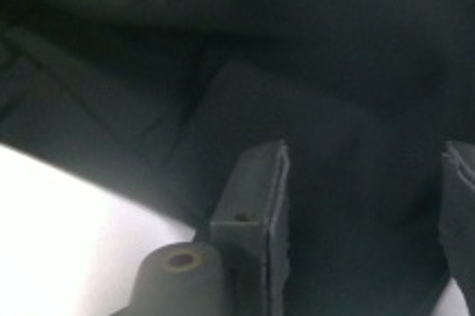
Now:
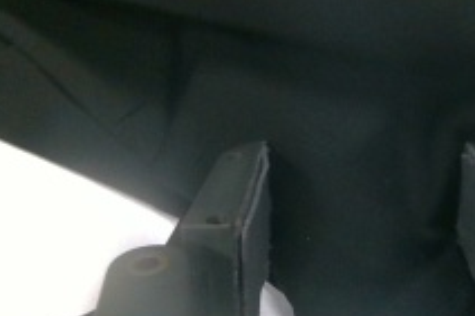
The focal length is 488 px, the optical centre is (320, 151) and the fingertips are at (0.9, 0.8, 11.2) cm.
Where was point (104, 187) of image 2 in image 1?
[111, 194]
